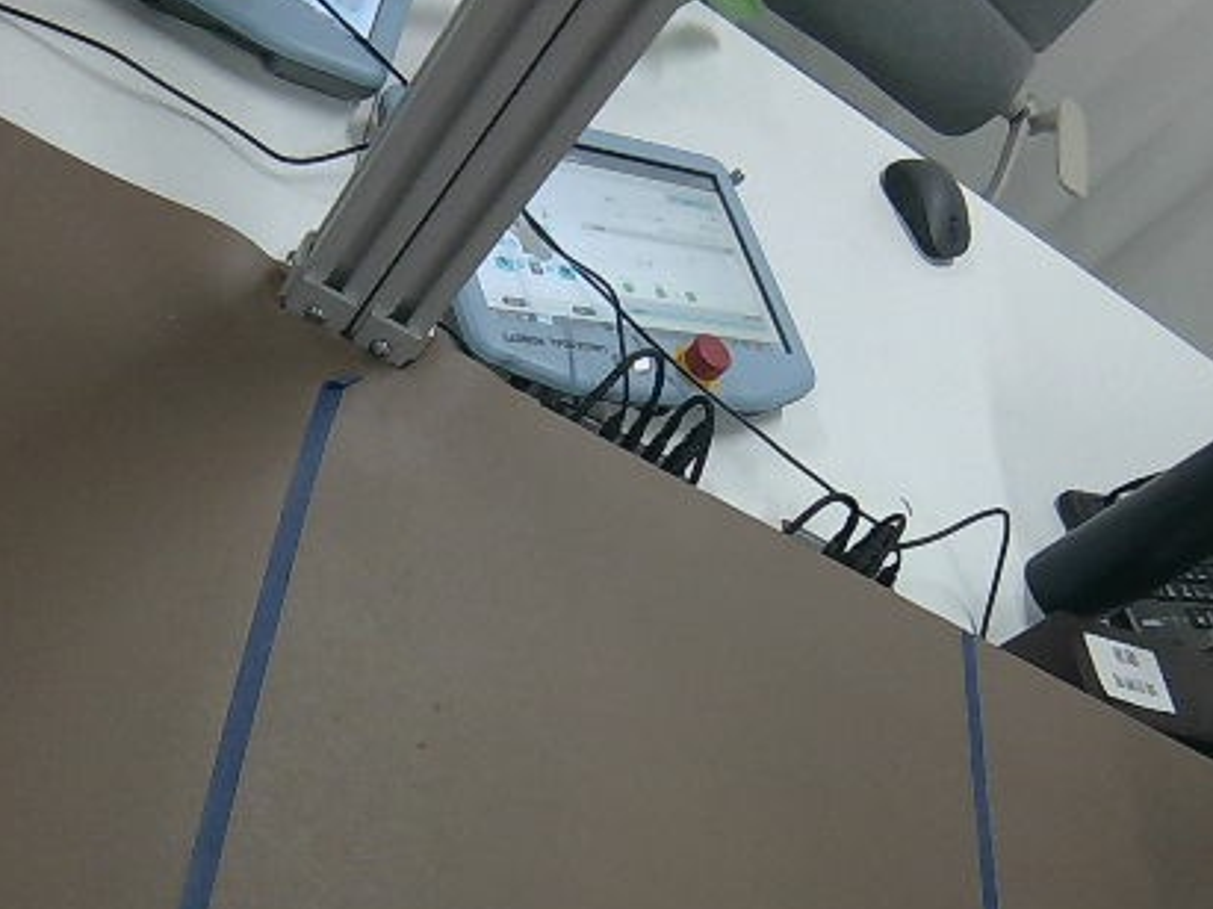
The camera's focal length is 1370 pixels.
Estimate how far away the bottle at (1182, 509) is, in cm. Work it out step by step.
Actual span ~ 6.6 cm
Edges: (1161, 473), (1209, 555)
Span in pixels = sqrt((1209 - 1161)**2 + (555 - 473)**2) = 95 px
Depth = focal length * actual span / span in pixels = 1370 * 6.6 / 95 = 95.2 cm
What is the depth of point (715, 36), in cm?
120.2
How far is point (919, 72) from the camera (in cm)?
199.9
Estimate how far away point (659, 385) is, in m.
0.81
